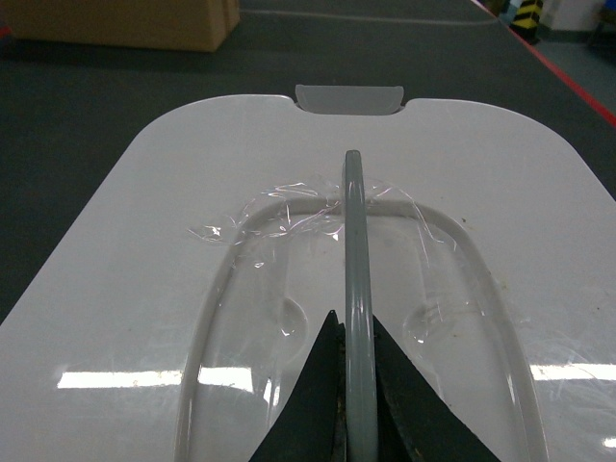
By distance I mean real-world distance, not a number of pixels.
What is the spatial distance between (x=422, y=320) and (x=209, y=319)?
2.78 inches

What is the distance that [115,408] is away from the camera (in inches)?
4.18

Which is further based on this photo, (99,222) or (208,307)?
(99,222)

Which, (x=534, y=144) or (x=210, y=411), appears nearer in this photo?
(x=210, y=411)

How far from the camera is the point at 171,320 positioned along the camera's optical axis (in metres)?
0.13

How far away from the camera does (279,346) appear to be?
0.399 ft

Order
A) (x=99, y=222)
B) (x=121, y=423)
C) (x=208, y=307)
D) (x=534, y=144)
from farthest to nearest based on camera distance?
(x=534, y=144) → (x=99, y=222) → (x=208, y=307) → (x=121, y=423)

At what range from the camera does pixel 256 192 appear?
0.17 m

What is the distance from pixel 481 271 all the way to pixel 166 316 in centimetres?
11.2

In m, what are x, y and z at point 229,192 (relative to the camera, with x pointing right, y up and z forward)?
(-0.038, 0.020, 0.172)

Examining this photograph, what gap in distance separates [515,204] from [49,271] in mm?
189

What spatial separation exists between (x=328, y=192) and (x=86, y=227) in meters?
0.10

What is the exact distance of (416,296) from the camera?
0.14 metres

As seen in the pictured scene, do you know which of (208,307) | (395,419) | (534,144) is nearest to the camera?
(395,419)

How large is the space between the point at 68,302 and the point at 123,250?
26mm

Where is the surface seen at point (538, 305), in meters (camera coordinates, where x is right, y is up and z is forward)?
(0.077, -0.023, 0.133)

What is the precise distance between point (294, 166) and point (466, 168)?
8.3 centimetres

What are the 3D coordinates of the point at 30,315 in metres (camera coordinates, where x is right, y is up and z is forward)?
(-0.094, -0.025, 0.127)

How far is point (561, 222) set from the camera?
164 millimetres

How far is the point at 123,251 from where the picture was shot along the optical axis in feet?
0.48

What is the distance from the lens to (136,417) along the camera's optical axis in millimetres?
104

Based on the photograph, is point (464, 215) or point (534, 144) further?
point (534, 144)

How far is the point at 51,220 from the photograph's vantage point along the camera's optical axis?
1.455ft
